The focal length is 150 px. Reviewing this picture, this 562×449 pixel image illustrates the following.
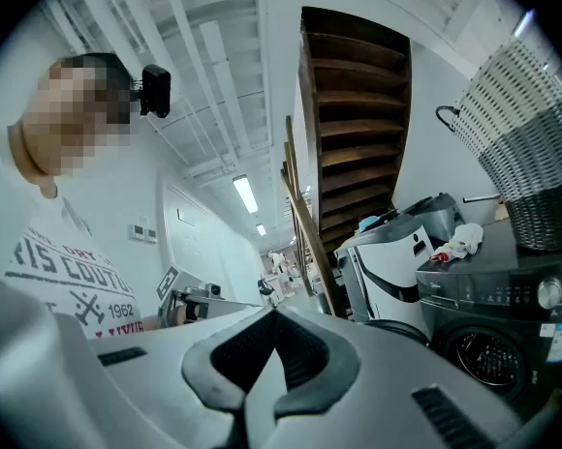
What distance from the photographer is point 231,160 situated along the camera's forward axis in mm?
1571

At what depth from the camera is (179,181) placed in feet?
4.40

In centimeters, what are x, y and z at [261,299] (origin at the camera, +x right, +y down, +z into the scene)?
(-48.5, 183.8, 330.5)

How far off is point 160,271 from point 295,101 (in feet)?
5.73

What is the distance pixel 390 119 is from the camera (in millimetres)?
1220

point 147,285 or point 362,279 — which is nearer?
point 147,285

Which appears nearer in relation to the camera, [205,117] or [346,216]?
[205,117]

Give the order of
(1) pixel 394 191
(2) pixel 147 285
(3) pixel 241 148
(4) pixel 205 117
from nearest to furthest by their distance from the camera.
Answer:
(2) pixel 147 285
(4) pixel 205 117
(3) pixel 241 148
(1) pixel 394 191

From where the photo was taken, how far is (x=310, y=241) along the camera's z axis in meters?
1.85

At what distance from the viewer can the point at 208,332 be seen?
6.1cm

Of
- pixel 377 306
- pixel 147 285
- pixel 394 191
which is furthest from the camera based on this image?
pixel 394 191

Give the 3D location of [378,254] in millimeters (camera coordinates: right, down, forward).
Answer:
(597, 175, 791)

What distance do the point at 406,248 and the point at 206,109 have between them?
185.8 centimetres

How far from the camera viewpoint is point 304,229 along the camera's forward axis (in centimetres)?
188.7

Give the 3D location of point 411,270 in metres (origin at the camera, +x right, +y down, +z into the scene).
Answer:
(0.764, 0.259, 0.666)

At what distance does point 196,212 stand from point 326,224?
159.6 centimetres

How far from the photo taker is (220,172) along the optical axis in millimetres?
1772

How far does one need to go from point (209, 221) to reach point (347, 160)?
1.82 metres

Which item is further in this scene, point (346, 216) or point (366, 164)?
point (346, 216)

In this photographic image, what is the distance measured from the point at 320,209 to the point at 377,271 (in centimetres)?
93.9

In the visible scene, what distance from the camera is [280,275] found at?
4.01 metres

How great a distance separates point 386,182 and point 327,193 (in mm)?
972

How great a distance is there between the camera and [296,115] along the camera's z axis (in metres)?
1.21
